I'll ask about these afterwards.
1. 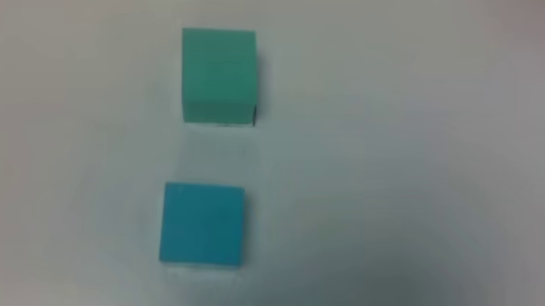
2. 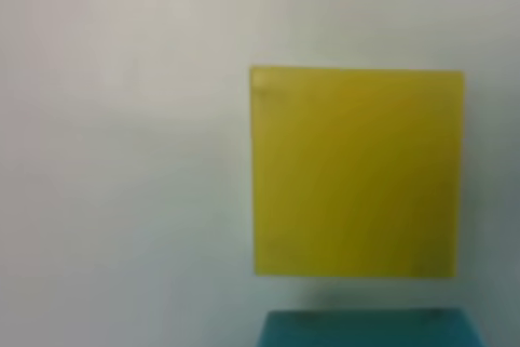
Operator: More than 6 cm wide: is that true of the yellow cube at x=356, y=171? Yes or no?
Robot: No
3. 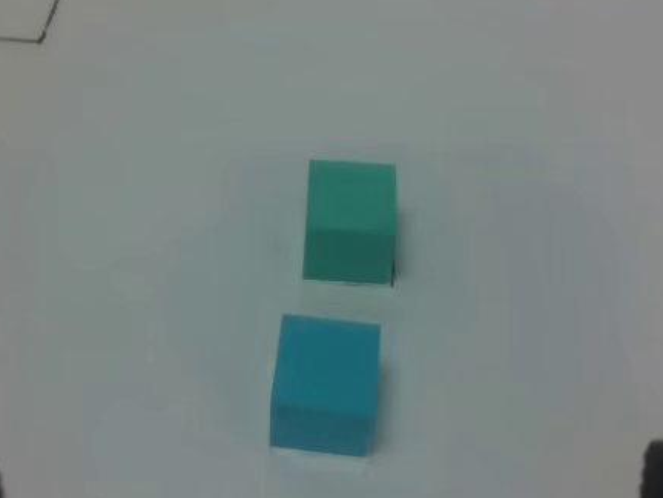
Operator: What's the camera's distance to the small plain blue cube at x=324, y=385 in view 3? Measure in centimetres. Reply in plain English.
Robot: Approximately 35.8 cm.
